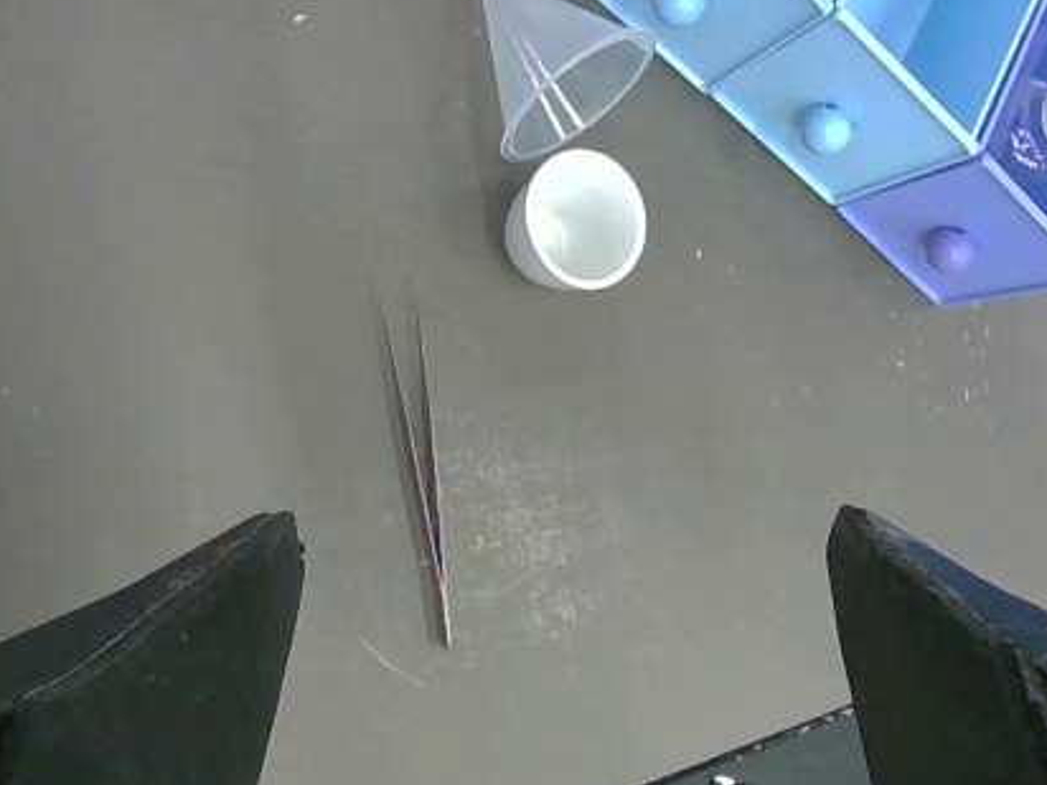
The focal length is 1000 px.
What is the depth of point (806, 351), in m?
0.411
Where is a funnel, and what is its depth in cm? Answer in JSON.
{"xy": [567, 62], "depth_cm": 31.8}
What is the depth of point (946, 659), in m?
0.102
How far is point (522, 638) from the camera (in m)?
0.347
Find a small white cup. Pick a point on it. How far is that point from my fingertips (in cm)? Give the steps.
Where the fingertips would meet: pixel (560, 536), depth ≈ 14.9 cm
Small white cup: pixel (578, 222), depth ≈ 34.8 cm
Ahead = object depth - fingertip depth = 34.8 - 14.9 = 19.9 cm
Right of the fingertips ≈ 0.7 cm
Down from the fingertips ≈ -8.4 cm
Distance = √(ahead² + right² + down²) = √(19.9² + 0.7² + (-8.4)²) = 21.6 cm
